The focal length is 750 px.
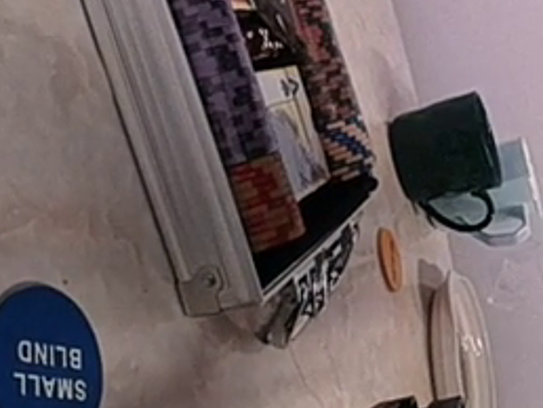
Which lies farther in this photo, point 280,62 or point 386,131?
point 386,131

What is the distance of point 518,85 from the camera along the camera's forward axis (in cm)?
87.3

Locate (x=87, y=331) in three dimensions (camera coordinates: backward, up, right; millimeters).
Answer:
(-224, -40, -57)

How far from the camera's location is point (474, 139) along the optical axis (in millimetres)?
631

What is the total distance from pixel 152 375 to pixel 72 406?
50mm

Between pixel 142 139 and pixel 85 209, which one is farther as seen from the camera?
pixel 142 139

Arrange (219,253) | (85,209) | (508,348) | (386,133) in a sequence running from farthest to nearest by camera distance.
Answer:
(508,348)
(386,133)
(219,253)
(85,209)

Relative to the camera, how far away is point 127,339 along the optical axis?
24.8 cm

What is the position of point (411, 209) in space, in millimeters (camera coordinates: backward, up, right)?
(-686, -4, 130)

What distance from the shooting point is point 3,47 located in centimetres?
22.2

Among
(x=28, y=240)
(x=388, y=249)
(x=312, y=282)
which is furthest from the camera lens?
(x=388, y=249)

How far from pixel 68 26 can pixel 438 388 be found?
0.48m

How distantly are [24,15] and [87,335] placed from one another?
0.11m

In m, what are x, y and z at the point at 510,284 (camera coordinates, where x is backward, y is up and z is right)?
(-0.856, -0.093, 0.286)

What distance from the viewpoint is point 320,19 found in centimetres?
40.7

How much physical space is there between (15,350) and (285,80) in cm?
22.4

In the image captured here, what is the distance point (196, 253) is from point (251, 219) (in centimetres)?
2.4

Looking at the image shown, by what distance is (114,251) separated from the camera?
0.25m

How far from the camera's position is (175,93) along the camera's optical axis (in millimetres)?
264

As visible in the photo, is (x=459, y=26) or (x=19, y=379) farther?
(x=459, y=26)

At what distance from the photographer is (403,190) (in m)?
0.67

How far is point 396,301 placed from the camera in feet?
1.88

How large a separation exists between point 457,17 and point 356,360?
1.952 feet
